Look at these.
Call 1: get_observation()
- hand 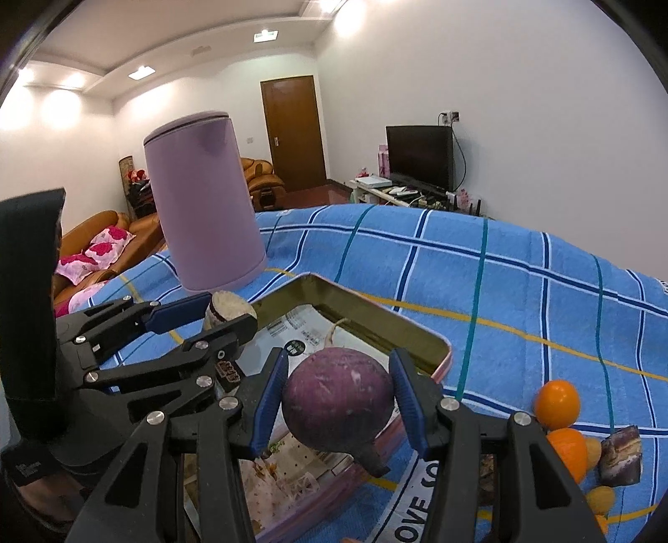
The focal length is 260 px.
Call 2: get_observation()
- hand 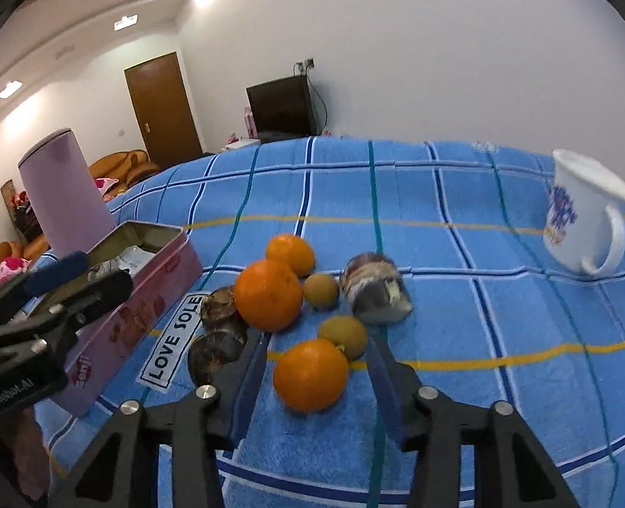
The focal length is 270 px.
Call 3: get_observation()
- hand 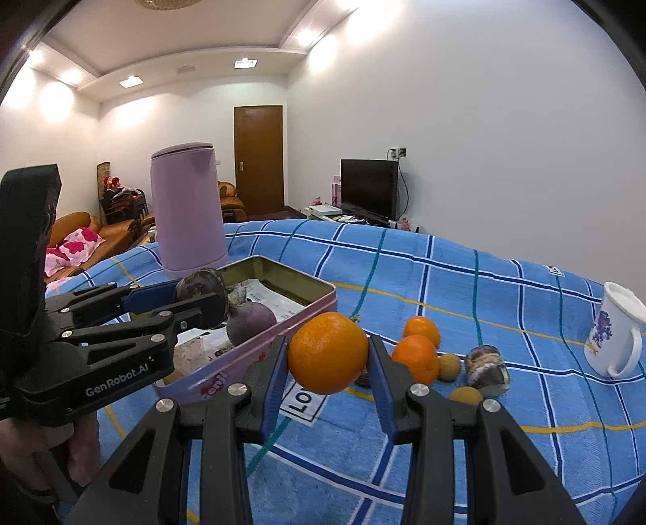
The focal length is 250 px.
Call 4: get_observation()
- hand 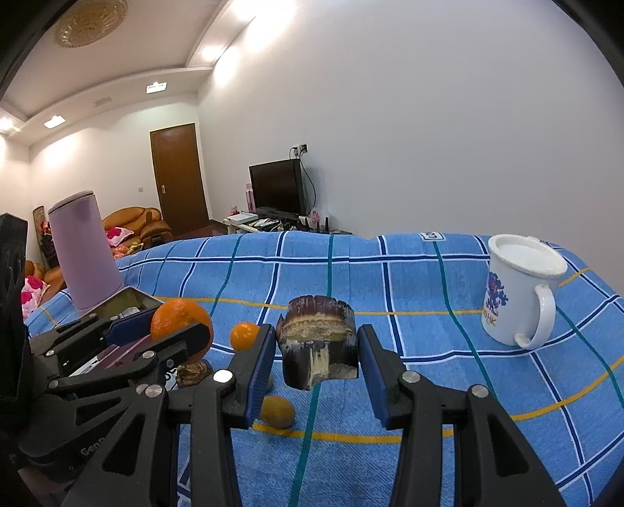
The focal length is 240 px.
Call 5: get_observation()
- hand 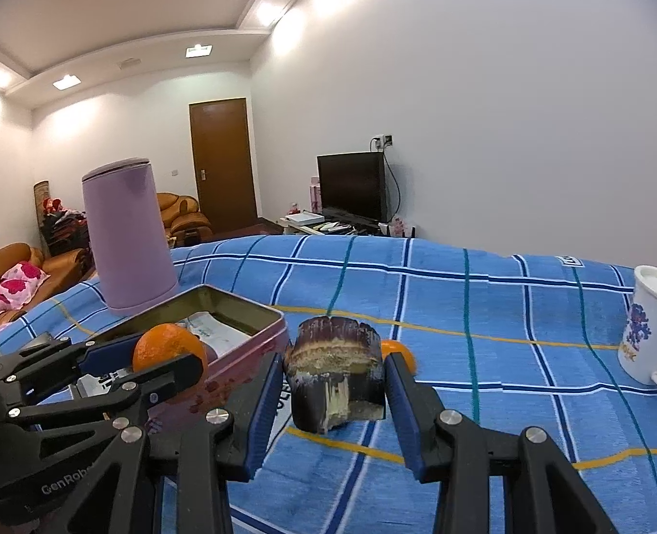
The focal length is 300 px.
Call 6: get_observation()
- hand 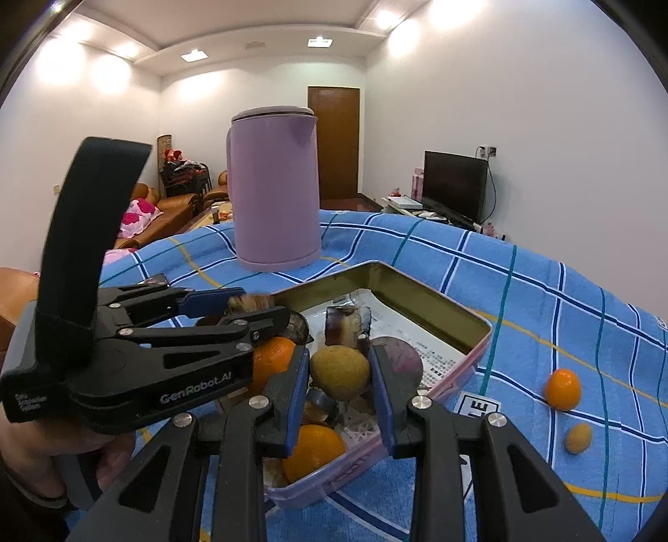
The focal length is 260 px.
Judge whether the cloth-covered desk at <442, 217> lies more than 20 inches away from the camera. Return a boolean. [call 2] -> False
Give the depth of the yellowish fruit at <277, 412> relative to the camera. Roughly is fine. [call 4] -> Approximately 6 inches
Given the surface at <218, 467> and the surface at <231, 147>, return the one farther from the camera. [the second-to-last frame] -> The surface at <231, 147>
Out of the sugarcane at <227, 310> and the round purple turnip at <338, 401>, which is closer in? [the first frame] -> The round purple turnip
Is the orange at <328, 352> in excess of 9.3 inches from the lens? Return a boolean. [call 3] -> False
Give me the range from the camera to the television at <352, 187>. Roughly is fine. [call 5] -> Approximately 77 inches
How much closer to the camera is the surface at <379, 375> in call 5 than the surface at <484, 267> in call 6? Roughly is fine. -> 7 inches
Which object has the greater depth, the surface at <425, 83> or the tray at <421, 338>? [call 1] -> The surface at <425, 83>
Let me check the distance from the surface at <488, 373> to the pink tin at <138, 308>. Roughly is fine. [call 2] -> Approximately 10 inches
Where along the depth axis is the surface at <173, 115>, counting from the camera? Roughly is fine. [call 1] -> Approximately 108 inches
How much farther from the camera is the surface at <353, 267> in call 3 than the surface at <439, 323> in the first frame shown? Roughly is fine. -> 6 inches
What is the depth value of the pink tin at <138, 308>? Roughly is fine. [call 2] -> Approximately 7 inches
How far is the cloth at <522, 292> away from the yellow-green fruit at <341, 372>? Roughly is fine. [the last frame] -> Approximately 11 inches
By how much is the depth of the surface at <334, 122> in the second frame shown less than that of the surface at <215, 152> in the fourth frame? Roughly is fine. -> 59 inches
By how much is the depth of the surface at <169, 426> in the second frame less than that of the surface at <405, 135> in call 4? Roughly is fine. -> 39 inches
